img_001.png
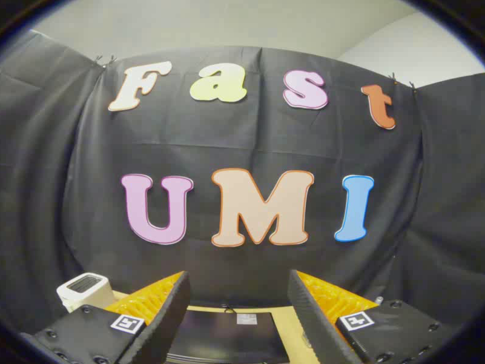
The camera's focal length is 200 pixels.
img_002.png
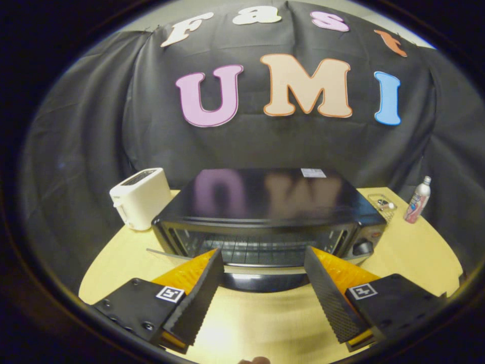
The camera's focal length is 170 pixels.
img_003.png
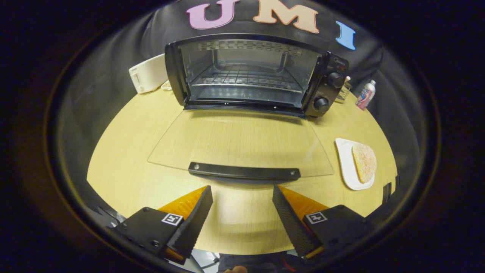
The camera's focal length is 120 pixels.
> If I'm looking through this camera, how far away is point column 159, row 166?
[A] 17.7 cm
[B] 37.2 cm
[A] 17.7 cm
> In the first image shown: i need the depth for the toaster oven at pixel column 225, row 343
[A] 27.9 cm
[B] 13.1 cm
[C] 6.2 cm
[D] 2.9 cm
[A] 27.9 cm
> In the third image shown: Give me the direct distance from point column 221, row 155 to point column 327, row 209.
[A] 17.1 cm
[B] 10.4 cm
[A] 17.1 cm
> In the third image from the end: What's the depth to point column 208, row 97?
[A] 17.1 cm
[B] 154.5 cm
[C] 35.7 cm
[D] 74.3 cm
[D] 74.3 cm
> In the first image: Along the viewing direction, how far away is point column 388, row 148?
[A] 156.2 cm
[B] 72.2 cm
[B] 72.2 cm
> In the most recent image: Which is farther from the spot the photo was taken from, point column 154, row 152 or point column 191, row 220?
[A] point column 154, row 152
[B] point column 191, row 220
[A] point column 154, row 152
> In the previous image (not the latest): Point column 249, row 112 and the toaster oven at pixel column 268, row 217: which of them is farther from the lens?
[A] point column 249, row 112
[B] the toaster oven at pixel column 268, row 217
[A] point column 249, row 112
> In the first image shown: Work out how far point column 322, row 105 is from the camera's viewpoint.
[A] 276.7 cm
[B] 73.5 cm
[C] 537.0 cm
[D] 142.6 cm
[B] 73.5 cm
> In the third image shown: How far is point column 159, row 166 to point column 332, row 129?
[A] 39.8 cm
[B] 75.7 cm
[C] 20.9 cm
[A] 39.8 cm
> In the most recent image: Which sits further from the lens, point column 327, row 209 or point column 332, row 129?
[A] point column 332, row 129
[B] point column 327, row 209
[A] point column 332, row 129
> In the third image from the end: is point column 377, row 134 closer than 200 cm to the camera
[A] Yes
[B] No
[A] Yes
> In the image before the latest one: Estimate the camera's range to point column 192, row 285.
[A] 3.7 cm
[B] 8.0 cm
[B] 8.0 cm
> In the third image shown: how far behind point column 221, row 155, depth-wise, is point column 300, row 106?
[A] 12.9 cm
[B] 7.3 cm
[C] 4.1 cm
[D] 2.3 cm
[C] 4.1 cm
